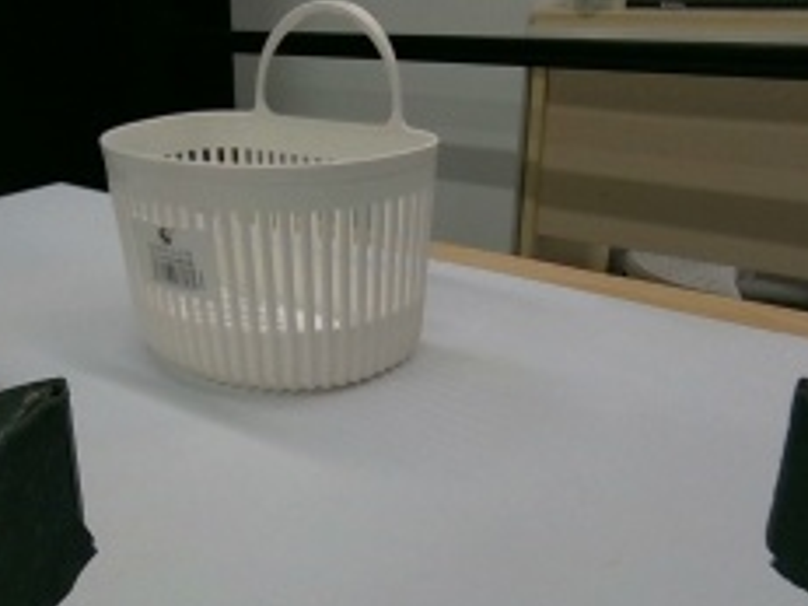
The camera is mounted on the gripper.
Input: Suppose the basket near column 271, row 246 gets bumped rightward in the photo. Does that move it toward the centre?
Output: yes
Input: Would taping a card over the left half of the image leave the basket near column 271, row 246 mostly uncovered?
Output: no
